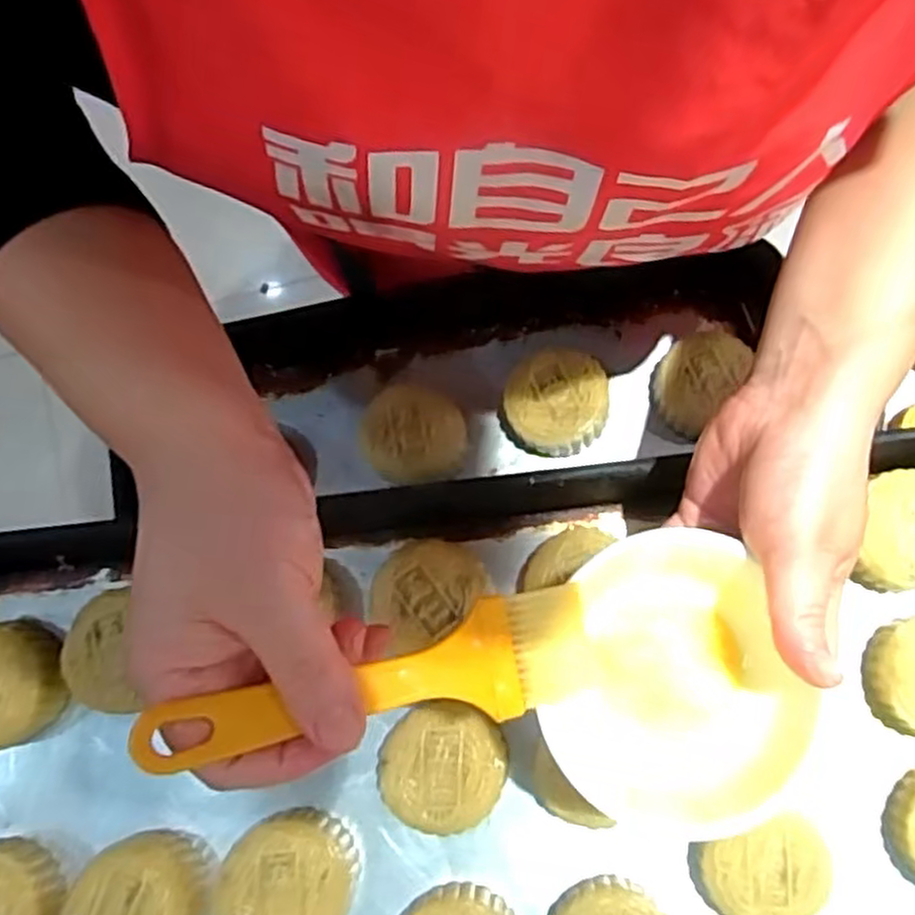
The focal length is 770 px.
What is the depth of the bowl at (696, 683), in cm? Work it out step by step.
Edge pixels: (683, 527), (683, 840)
Actual size parallel to the image plane ≈ 12.8 cm
Size in pixels = 840 - 527 = 313 px
Distance = focal length × actual size / size in pixels = 770 × 12.8 / 313 = 31.5 cm
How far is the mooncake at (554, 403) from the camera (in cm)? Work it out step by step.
Edge pixels: (499, 405), (609, 404)
Actual size parallel to the image plane ≈ 6.7 cm
Size in pixels = √((609 - 499)² + (405 - 404)²) = 110 px
Distance = focal length × actual size / size in pixels = 770 × 6.7 / 110 = 46.9 cm
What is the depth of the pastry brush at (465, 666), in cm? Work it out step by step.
Edge pixels: (131, 727), (584, 652)
Actual size parallel to the image plane ≈ 15.6 cm
Size in pixels = √((584 - 131)² + (727 - 652)²) = 459 px
Distance = focal length × actual size / size in pixels = 770 × 15.6 / 459 = 26.2 cm
